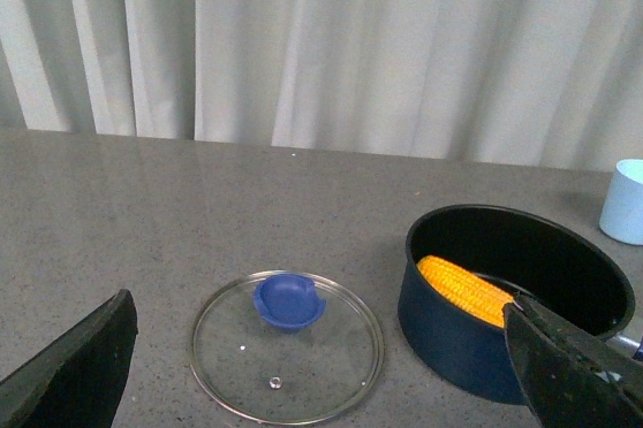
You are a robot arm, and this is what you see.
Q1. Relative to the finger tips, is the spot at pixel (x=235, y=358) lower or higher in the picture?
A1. lower

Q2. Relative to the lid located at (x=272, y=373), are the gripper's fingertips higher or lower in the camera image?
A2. higher

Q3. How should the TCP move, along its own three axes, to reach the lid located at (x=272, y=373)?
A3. left: 0.3 inches, then down: 9.1 inches, then forward: 7.1 inches

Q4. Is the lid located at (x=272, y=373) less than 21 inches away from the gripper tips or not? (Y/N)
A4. Y

